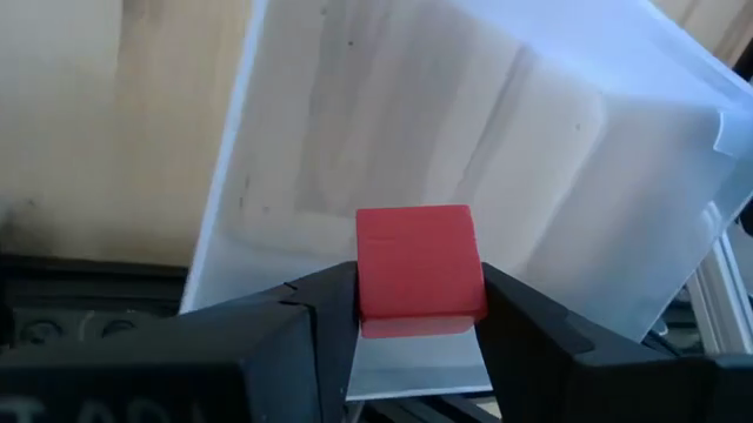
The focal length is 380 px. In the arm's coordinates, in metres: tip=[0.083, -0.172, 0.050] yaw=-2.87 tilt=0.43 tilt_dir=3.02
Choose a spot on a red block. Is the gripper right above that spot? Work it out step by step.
Red block: at (418, 264)
Spot straight below the gripper: (415, 281)
Error right in the picture ~ -0.005 m
Error up in the picture ~ 0.014 m
Picture right, in the arm's axes = (cos(yaw), sin(yaw)) = (cos(-2.87), sin(-2.87)) = (-0.963, -0.268)
Picture up, in the arm's axes = (-sin(yaw), cos(yaw)) = (0.268, -0.963)
Move = error right * picture right + error up * picture up = -0.005 * (-0.963, -0.268) + 0.014 * (0.268, -0.963) = (0.009, -0.012) m
Target = tip + move = (0.083, -0.172) + (0.009, -0.012) = (0.092, -0.184) m
Distance to move = sqrt(0.009**2 + (-0.012)**2) = 0.015 m
Lined up (within 0.02 m)? 0.015 < 0.02, so yes
